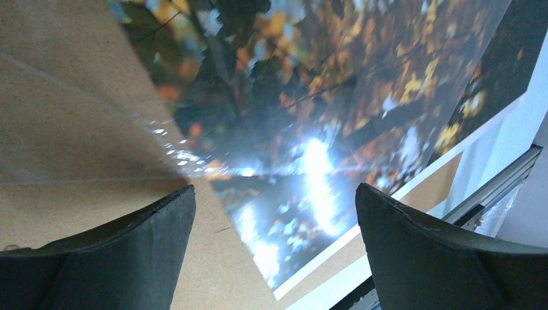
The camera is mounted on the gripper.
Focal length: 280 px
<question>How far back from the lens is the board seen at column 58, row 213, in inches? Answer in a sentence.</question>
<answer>From where the picture was taken, the board seen at column 58, row 213 is about 5 inches away.</answer>
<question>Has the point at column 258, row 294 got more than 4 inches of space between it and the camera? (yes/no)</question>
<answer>Yes.</answer>
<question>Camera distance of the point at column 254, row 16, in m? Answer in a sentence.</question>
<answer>Relative to the camera, the point at column 254, row 16 sits at a depth of 0.13 meters.</answer>
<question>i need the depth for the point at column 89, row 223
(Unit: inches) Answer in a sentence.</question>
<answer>The camera sees the point at column 89, row 223 at a depth of 5 inches.</answer>
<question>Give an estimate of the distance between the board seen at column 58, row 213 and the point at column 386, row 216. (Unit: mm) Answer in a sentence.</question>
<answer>The actual distance between the board seen at column 58, row 213 and the point at column 386, row 216 is close to 137 millimeters.</answer>
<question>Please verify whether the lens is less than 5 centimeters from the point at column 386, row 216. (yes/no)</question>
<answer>No.</answer>
